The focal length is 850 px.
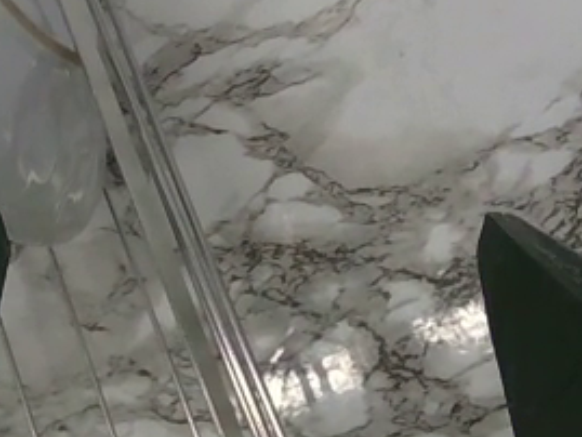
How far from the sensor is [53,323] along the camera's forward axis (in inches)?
13.68

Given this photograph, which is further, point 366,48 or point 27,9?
point 366,48

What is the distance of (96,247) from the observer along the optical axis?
347 mm

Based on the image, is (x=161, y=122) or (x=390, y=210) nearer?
(x=390, y=210)

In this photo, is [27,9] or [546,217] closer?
[27,9]

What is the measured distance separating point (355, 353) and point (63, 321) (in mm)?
120

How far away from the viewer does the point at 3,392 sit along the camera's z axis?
0.350 meters

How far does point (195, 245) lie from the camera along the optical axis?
0.333 metres

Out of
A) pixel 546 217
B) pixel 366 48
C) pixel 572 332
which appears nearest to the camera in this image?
pixel 572 332

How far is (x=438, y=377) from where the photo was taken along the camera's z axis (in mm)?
304

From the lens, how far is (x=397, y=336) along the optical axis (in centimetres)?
30.9

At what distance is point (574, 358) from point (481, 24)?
229mm

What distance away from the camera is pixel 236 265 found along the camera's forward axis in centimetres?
33.0

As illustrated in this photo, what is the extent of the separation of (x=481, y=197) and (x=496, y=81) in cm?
4.4

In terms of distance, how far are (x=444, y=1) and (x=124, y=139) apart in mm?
149

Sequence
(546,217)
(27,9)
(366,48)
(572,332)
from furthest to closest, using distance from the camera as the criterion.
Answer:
1. (366,48)
2. (546,217)
3. (27,9)
4. (572,332)

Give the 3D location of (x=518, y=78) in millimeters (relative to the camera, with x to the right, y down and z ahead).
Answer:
(84, -52, 309)

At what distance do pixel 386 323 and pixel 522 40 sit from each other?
0.116 metres

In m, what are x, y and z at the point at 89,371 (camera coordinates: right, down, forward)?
(-0.079, 0.059, 0.340)

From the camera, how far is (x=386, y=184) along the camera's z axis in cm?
31.8

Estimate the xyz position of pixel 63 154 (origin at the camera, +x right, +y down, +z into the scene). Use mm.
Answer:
(-64, -18, 237)

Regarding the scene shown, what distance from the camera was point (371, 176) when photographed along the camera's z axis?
32.0 cm

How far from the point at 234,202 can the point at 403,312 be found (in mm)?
78
